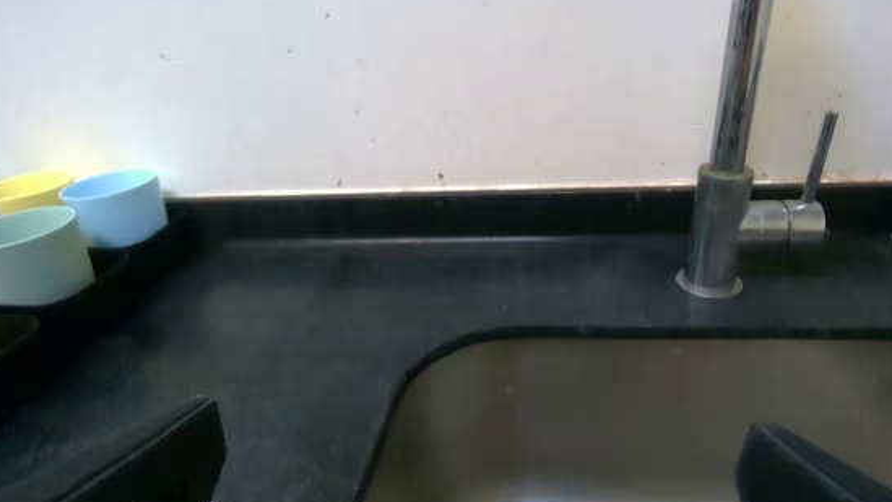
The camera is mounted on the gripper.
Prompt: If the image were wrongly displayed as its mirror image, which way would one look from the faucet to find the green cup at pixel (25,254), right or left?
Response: right

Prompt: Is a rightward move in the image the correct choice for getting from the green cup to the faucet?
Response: yes

